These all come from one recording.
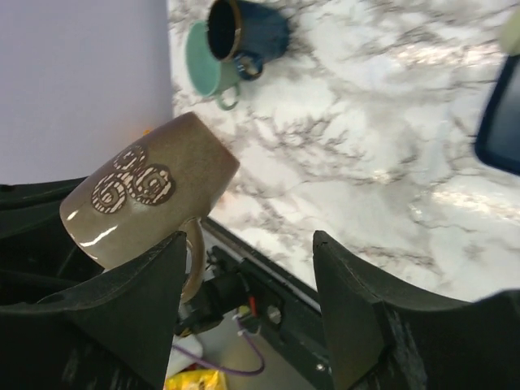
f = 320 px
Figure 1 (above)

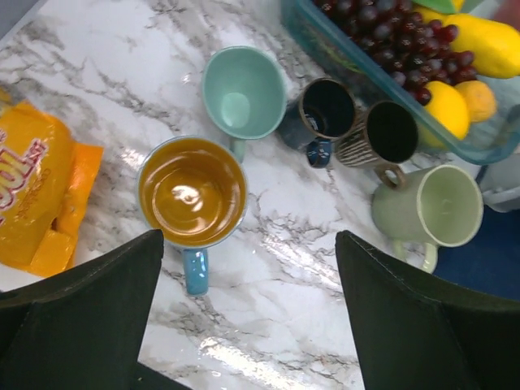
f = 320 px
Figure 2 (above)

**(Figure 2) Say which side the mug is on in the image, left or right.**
right

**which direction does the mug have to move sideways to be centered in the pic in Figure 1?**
right

